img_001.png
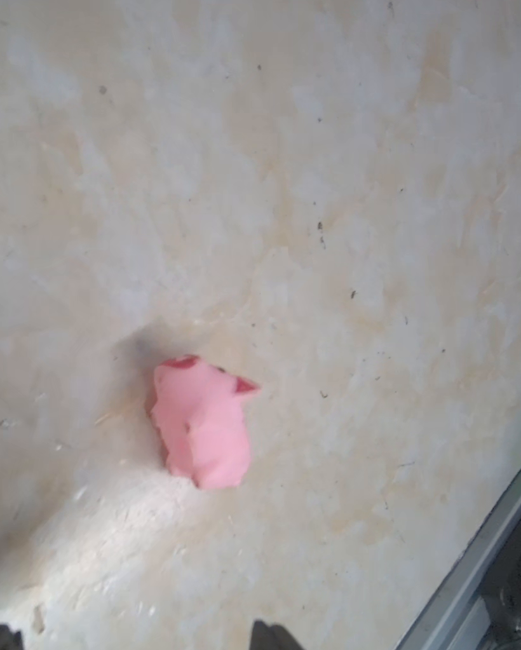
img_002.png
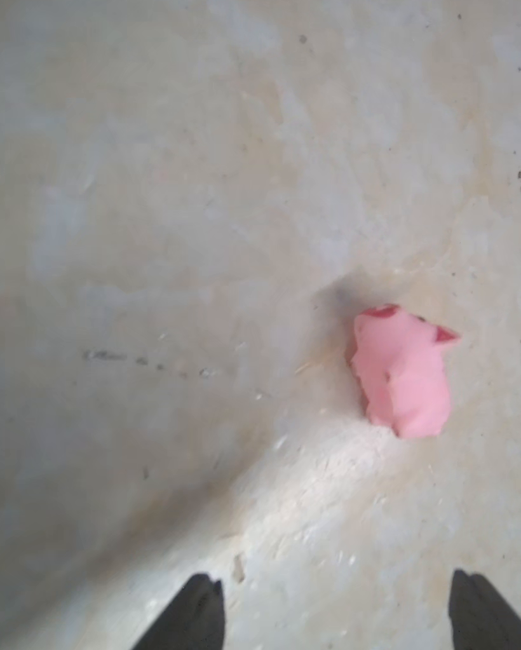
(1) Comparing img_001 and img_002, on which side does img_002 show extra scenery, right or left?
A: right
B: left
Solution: B
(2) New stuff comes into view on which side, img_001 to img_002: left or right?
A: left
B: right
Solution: A
